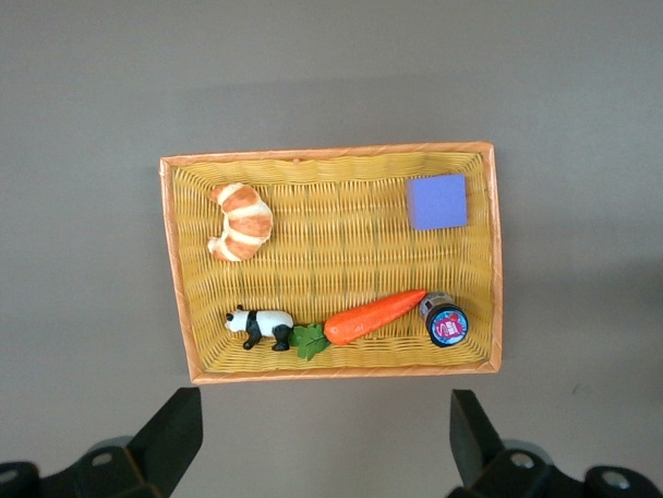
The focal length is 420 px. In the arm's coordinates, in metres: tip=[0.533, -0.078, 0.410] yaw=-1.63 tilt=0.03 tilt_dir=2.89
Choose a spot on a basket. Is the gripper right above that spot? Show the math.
Basket: pixel (342, 249)
Spot straight below the gripper: (346, 266)
Offset right in the picture ≈ -0.004 m
Offset up in the picture ≈ 0.023 m
Picture right, in the arm's axes = (cos(yaw), sin(yaw)) = (cos(-1.63), sin(-1.63)) = (-0.059, -0.998)
Picture up, in the arm's axes = (-sin(yaw), cos(yaw)) = (0.998, -0.059)
Move = offset right × picture right + offset up × picture up = -0.004 × (-0.059, -0.998) + 0.023 × (0.998, -0.059) = (0.023, 0.003) m
New position = tip + move = (0.533, -0.078) + (0.023, 0.003) = (0.556, -0.075) m
Distance to move = √(0.023² + 0.003²) = 0.023 m
Lined up (within 0.02 m)? 0.023 ≥ 0.02, so no
